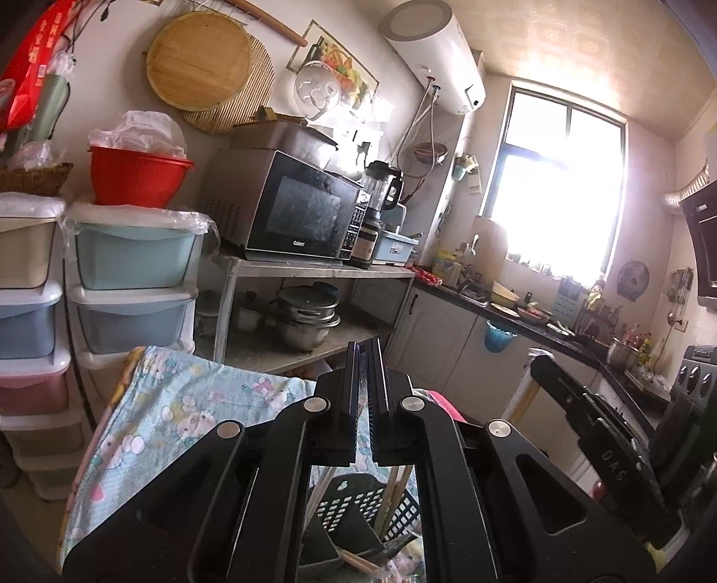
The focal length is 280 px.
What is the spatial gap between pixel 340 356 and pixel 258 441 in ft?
4.277

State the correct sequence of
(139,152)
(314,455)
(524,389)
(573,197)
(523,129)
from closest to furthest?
(314,455), (524,389), (139,152), (573,197), (523,129)

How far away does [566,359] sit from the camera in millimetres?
1141

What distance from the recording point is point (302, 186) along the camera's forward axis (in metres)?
0.710

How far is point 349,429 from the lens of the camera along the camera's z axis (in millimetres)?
72

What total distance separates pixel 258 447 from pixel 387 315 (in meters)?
1.629

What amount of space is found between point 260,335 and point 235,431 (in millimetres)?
1013

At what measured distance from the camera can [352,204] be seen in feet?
3.041

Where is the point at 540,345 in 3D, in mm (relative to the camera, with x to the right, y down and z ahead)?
(976, 318, 1225)

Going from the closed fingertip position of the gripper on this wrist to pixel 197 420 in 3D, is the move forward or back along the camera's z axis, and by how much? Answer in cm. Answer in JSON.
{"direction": "forward", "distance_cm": 24.9}

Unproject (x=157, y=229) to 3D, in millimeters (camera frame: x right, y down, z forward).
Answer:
(-389, -110, 425)

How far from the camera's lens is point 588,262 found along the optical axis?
151.5 centimetres

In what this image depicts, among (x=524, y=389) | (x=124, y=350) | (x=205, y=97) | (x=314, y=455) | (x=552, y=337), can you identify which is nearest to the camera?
(x=314, y=455)

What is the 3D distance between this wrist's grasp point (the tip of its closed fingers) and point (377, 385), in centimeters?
4.1

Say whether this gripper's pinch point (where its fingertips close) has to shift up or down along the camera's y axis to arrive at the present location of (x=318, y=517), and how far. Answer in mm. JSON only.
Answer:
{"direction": "down", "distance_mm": 212}

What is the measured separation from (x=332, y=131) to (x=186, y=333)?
73.7 cm

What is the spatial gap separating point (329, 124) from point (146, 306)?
1080 millimetres

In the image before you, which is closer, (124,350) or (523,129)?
(124,350)

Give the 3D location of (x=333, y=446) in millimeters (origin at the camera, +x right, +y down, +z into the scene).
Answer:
(-7, 44, 67)

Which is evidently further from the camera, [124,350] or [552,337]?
[552,337]

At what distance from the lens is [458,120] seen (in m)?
1.643

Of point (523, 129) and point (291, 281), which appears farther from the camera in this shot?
point (523, 129)

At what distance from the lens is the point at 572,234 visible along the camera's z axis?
1588mm

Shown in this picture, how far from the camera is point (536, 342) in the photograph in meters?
1.235

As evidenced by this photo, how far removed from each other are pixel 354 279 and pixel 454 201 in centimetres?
98.7

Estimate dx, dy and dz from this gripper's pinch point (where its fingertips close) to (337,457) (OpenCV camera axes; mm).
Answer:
(-5, 13, -64)

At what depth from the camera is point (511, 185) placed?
1856mm
